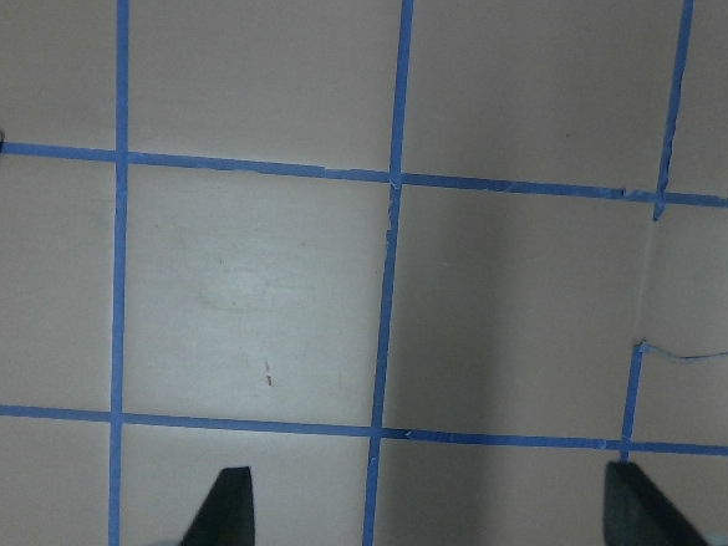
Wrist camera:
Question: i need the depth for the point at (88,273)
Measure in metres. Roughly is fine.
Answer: roughly 0.52 metres

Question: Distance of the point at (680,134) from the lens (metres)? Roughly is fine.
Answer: roughly 0.51 metres

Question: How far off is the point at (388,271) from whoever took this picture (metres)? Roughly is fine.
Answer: roughly 0.53 metres

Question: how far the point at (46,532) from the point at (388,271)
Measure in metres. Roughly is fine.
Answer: roughly 0.41 metres

